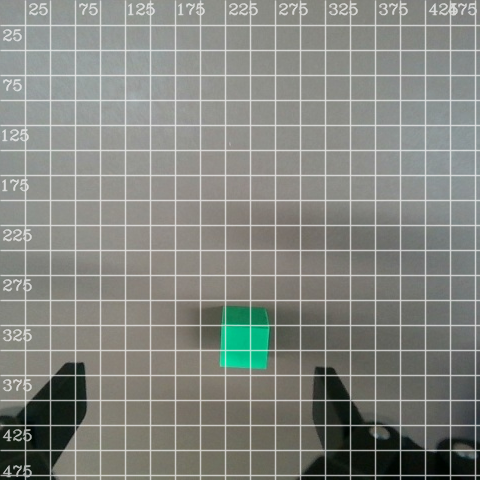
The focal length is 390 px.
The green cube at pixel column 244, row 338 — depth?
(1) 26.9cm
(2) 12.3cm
1
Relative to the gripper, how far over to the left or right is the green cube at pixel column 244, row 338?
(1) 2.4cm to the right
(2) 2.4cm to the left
1
